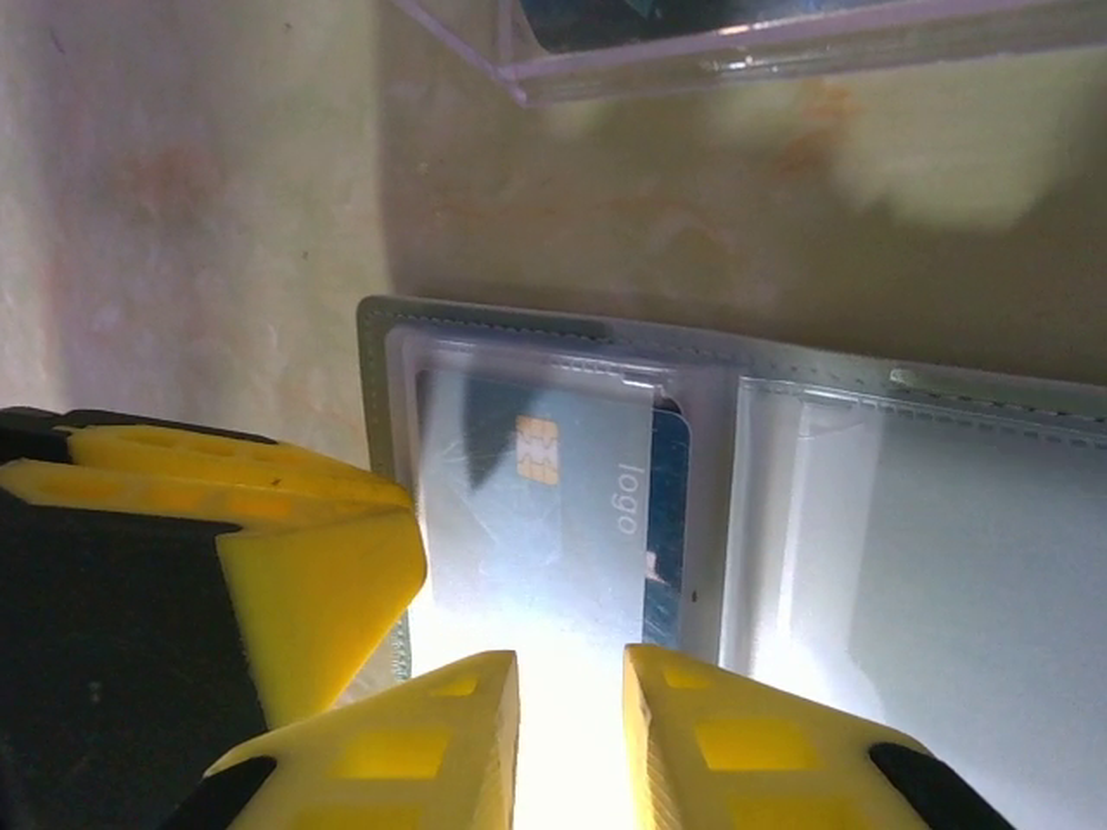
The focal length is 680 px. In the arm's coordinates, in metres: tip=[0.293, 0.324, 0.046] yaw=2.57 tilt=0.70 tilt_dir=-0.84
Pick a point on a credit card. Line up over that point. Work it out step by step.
Credit card: at (521, 521)
Going straight down, the gripper lands at: (646, 617)
Error right in the picture ≈ -0.024 m
Error up in the picture ≈ 0.012 m
Picture right, in the arm's axes = (cos(yaw), sin(yaw)) = (cos(2.57), sin(2.57)) = (-0.841, 0.541)
Picture up, in the arm's axes = (-sin(yaw), cos(yaw)) = (-0.541, -0.841)
Move = error right × picture right + error up × picture up = -0.024 × (-0.841, 0.541) + 0.012 × (-0.541, -0.841) = (0.014, -0.023) m
Goal = tip + move = (0.293, 0.324) + (0.014, -0.023) = (0.307, 0.301) m
Length of the move = √(0.014² + (-0.023)²) = 0.027 m
Already lined up (within 0.02 m)? 0.027 ≥ 0.02, so no
